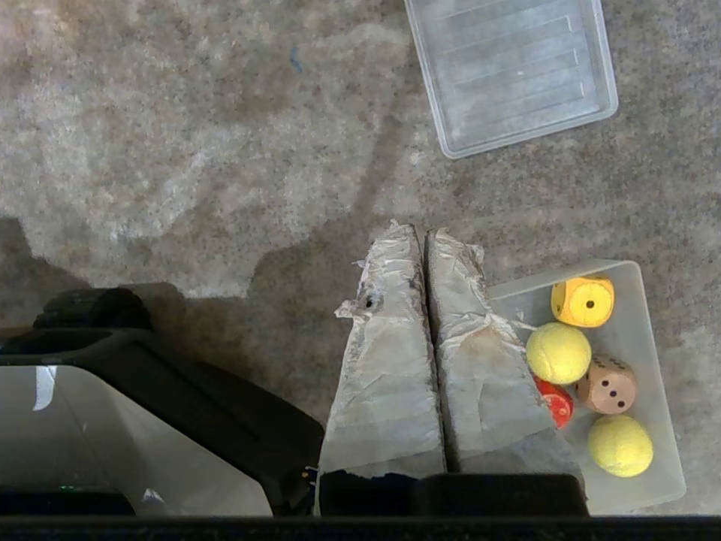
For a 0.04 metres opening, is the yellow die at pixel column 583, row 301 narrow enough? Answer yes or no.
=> no
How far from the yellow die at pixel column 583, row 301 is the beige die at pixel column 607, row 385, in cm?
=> approximately 10.0 centimetres
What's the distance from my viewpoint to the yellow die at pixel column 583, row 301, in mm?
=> approximately 486 millimetres
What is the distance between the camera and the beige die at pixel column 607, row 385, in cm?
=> approximately 51.0 centimetres
